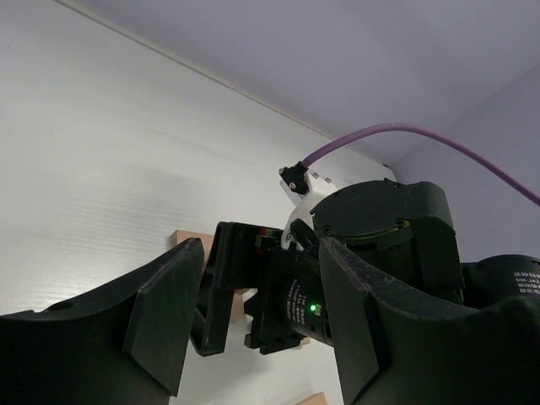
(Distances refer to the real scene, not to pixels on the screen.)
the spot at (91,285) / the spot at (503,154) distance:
86.0 centimeters.
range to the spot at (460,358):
4.5 centimeters.
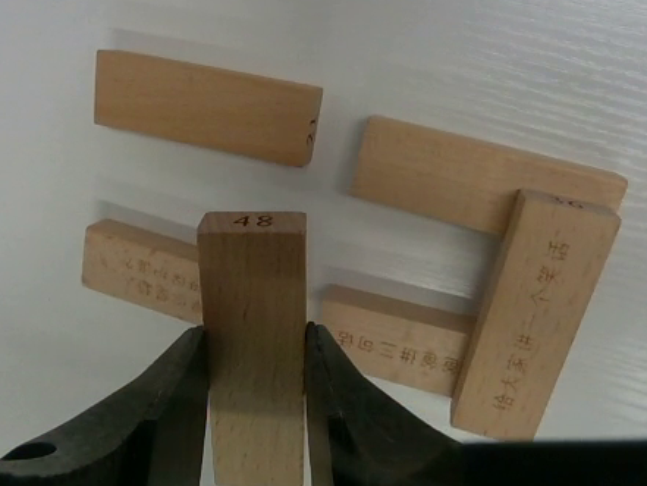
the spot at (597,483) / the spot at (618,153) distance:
16.5 centimeters.
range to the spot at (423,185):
17.7 centimeters.
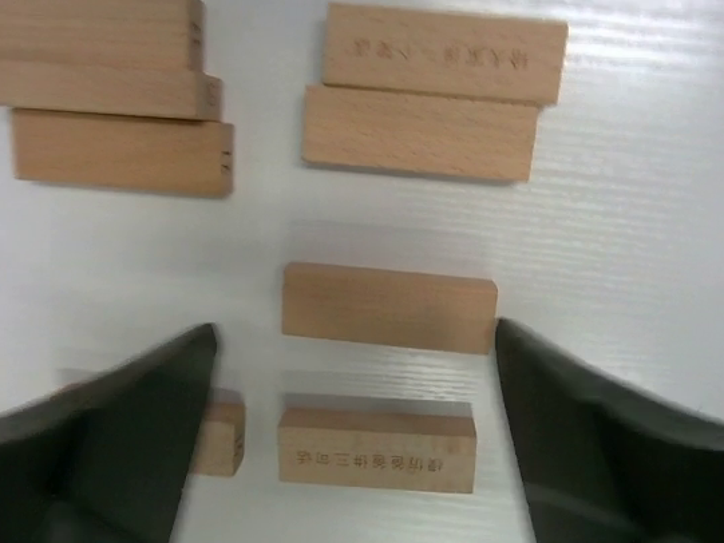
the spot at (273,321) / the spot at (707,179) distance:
16.4 centimeters.
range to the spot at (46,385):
22.3 centimeters.
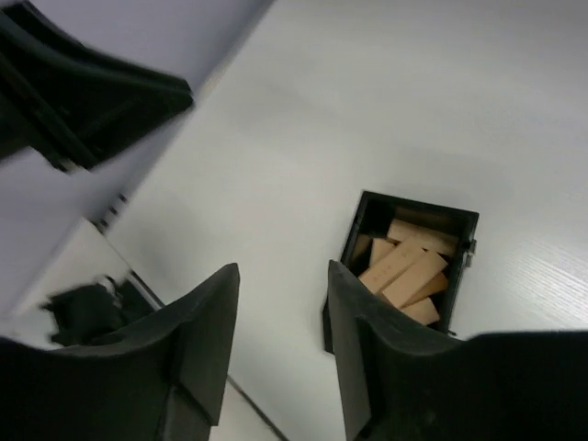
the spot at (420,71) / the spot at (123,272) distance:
54.8 centimeters.
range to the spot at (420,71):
49.1 centimeters.
